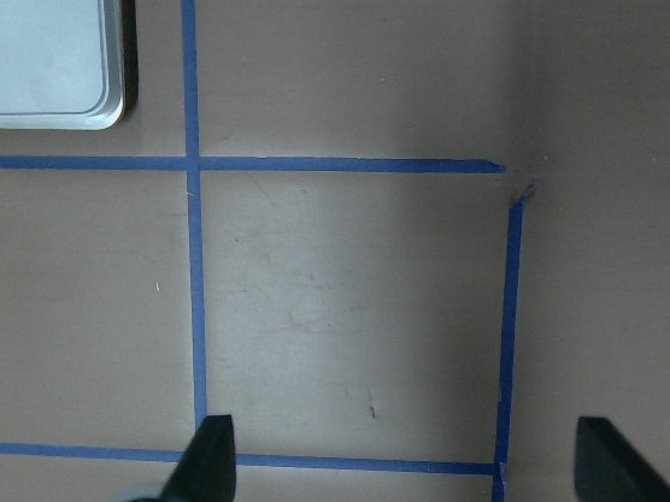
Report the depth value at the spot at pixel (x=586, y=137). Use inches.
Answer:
I'd say 15.8 inches.
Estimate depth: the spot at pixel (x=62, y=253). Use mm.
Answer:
I'd estimate 437 millimetres.
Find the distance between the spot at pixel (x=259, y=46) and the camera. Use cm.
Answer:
Roughly 40.5 centimetres.
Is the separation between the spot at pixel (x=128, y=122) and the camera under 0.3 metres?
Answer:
nope
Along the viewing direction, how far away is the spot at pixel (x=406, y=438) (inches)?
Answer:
Approximately 17.4 inches.
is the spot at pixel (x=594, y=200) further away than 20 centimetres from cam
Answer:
yep
